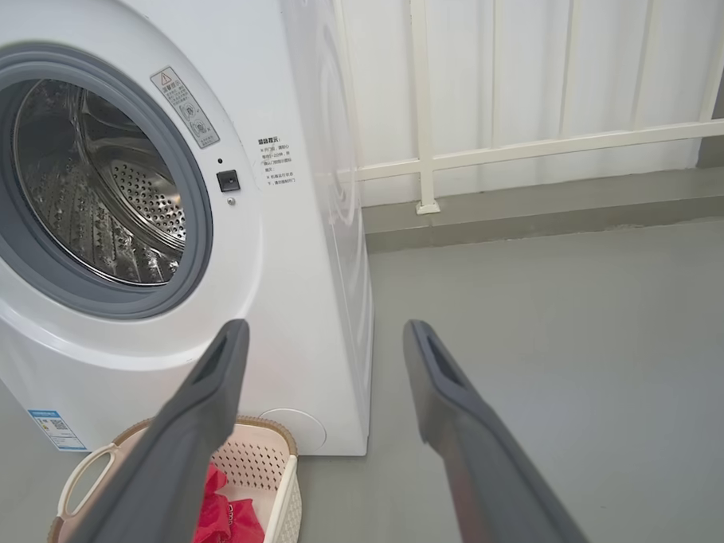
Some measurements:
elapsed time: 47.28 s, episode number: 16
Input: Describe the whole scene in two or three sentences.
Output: A white front-loading washing machine stands on a smooth grey floor with its drum open to view, and a light-coloured basket holding red fabric sits in front of it. Behind, a pale railing runs along a low grey ledge against a white backdrop. Two dark grey gripper fingers reach into the view from the bottom.
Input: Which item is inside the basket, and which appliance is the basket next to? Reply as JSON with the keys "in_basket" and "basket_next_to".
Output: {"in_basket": "red cloth", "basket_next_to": "washing machine"}
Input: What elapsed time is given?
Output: The elapsed time given is 47.28 s.
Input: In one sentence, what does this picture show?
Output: It shows a gripper's two grey fingers in front of a white front-loading washing machine and a basket with red cloth in it, on a grey floor by a railing.
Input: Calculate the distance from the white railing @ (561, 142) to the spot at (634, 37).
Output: About 29.4 centimeters apart.
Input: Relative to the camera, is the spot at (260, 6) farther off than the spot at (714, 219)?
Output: No
